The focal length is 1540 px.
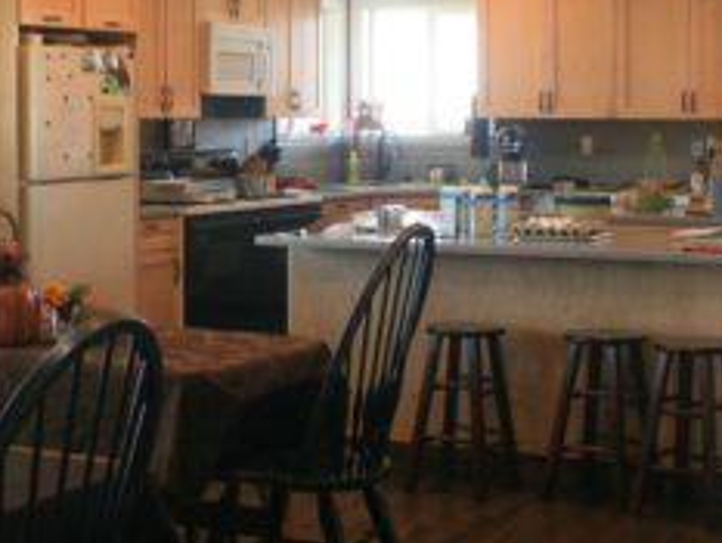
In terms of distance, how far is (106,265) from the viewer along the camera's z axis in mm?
6687

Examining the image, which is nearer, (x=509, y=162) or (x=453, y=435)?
(x=453, y=435)

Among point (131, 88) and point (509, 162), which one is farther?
point (509, 162)

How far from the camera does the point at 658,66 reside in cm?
919

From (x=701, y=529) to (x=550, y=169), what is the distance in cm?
507

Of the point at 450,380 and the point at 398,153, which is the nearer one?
the point at 450,380

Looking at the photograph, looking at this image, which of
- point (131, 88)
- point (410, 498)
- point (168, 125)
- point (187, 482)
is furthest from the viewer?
point (168, 125)

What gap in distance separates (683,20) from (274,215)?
2743mm

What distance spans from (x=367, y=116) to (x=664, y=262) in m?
4.95

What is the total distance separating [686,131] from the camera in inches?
376

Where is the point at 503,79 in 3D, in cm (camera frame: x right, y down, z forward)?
(86, -118, 947)

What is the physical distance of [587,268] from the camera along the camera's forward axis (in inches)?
216

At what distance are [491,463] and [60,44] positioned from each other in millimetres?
2496

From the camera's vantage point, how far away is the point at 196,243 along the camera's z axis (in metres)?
7.57

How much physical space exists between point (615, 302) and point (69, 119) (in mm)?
2381

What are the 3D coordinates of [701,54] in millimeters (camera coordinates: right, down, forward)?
(1964, -1262, 9096)

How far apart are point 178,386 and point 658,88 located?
20.8 ft

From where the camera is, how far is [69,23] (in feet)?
21.0

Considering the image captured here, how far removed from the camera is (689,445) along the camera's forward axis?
543cm

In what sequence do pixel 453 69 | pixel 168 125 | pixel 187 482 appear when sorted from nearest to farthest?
pixel 187 482 → pixel 168 125 → pixel 453 69

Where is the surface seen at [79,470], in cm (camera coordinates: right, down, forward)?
(-48, 34, 260)

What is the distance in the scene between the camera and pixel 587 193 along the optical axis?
8728mm

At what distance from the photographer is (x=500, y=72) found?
947 centimetres
